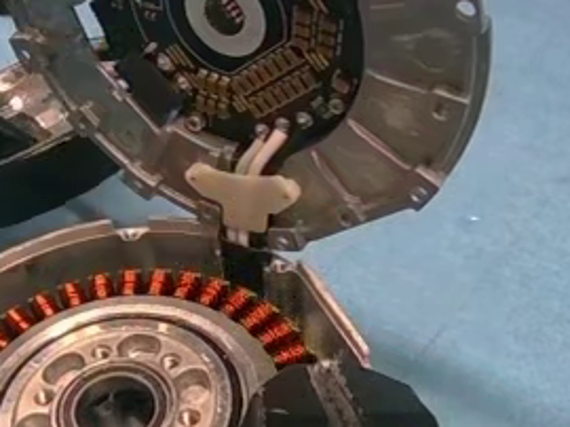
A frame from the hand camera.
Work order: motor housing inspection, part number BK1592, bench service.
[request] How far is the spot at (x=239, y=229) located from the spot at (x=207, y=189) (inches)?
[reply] 0.4 inches
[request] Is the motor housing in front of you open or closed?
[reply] It is open, with its inside exposed.
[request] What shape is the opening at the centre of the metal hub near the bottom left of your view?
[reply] Round
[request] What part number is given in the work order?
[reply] The part number is BK1592.
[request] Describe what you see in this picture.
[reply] An opened metal motor housing with copper coils sits on a light blue surface, next to a metal cover that holds a dark circuit board.
